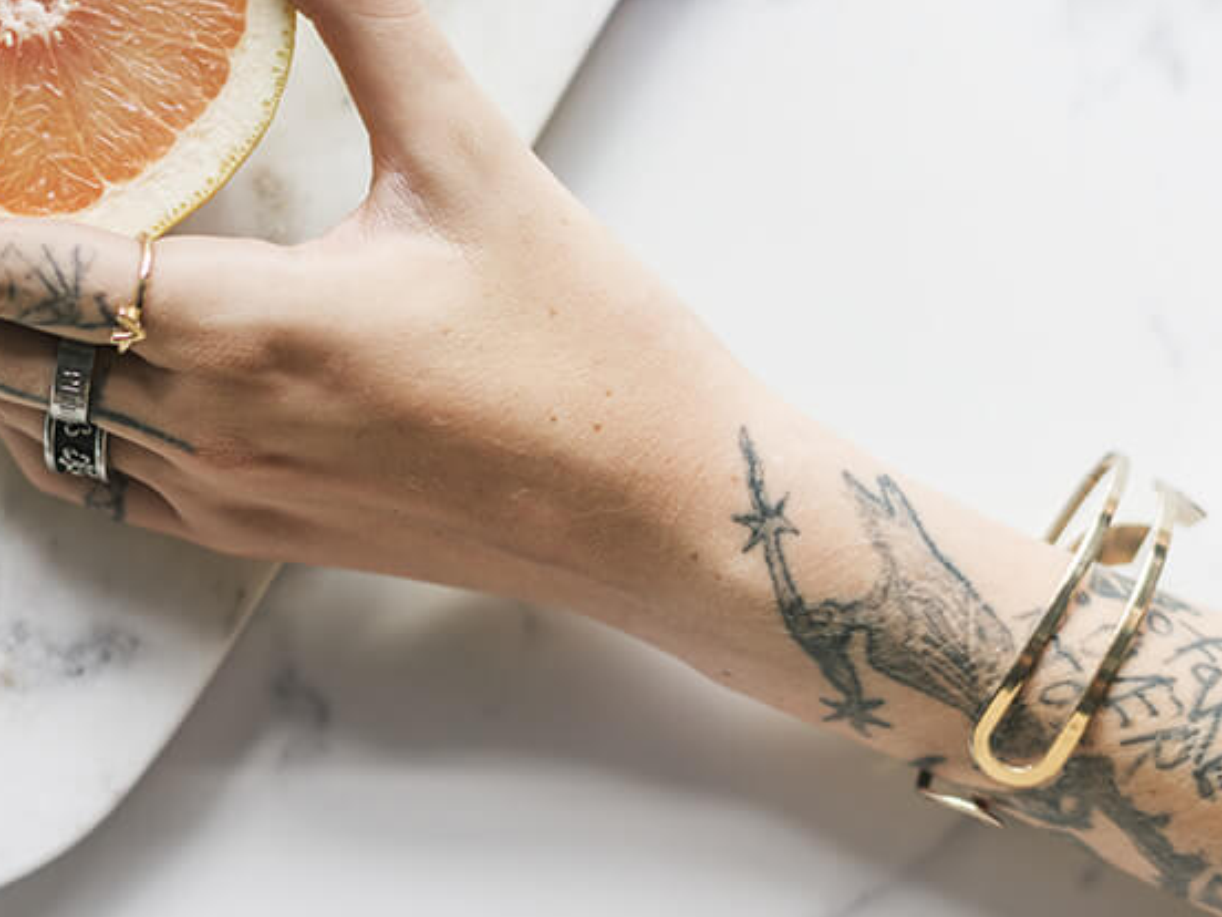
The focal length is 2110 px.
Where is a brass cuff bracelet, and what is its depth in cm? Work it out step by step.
Position in the image: (1057, 616)
Opposite edges: (977, 816), (1158, 483)
Apparent span = sqrt((1158 - 977)^2 + (816 - 483)^2) = 379 px
True span: about 6.3 cm
Distance = focal length * true span / apparent span = 2110 * 6.3 / 379 = 35.1 cm
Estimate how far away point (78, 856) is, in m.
0.399
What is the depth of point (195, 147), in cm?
34.6
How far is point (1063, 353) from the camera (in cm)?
40.3
